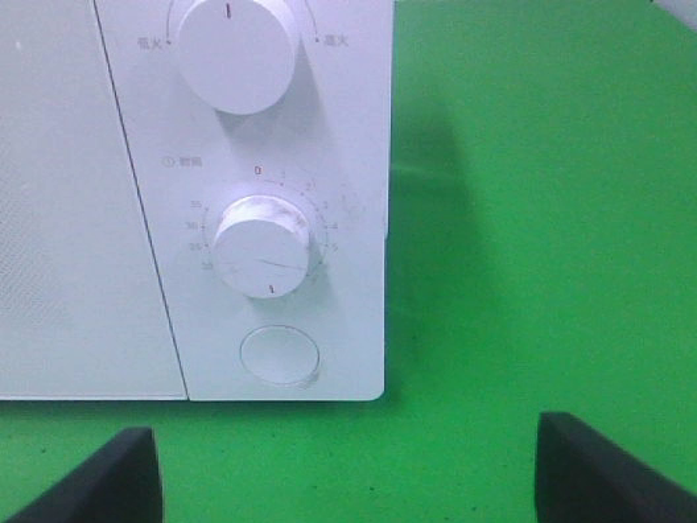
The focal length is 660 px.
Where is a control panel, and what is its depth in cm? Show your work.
Position in the image: (357, 299)
Edges: (141, 200), (387, 200)
Size in pixels = 387 - 141 = 246 px
Actual size ≈ 9.3 cm
Distance from the camera = focal length × actual size / size in pixels = 660 × 9.3 / 246 = 25.0 cm
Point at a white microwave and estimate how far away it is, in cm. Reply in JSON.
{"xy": [34, 200], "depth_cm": 25.3}
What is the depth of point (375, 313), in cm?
27.9
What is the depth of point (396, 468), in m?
0.30
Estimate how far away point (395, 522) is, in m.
0.28
